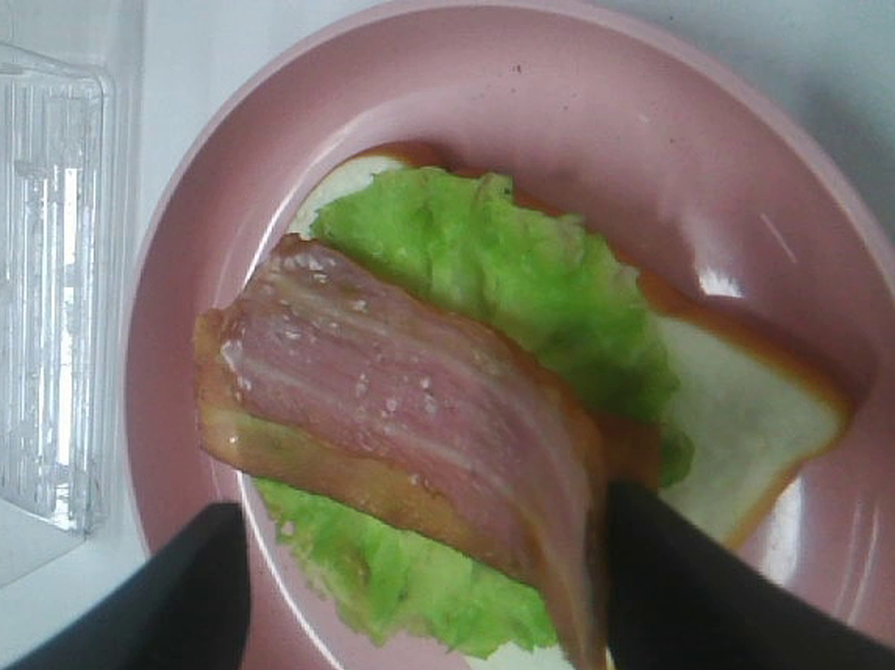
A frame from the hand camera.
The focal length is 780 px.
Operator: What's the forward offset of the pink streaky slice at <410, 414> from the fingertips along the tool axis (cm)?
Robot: 6.0
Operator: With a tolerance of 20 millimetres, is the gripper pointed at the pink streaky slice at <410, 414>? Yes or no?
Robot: Yes
